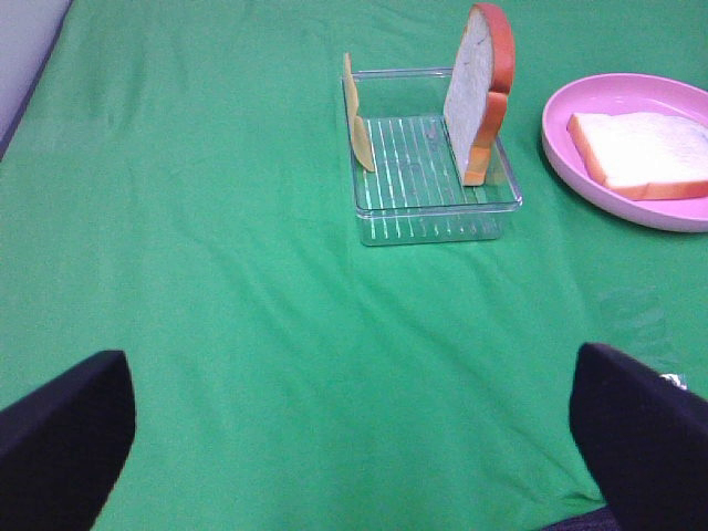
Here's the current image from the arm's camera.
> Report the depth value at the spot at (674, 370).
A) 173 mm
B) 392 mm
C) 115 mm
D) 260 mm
B
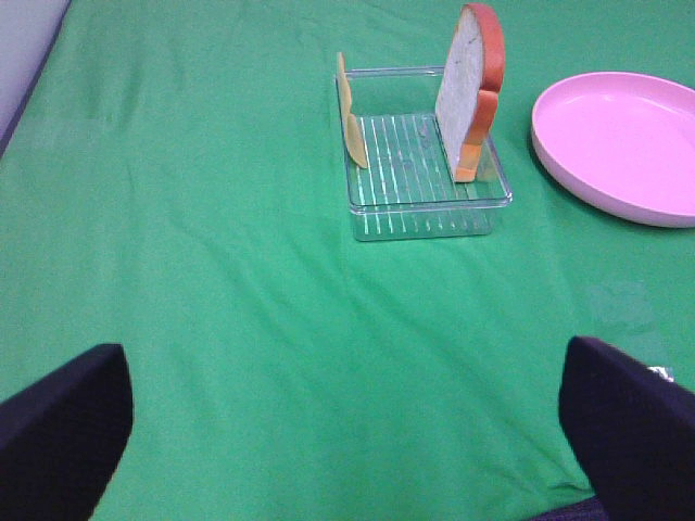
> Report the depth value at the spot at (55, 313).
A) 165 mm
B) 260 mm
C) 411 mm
C
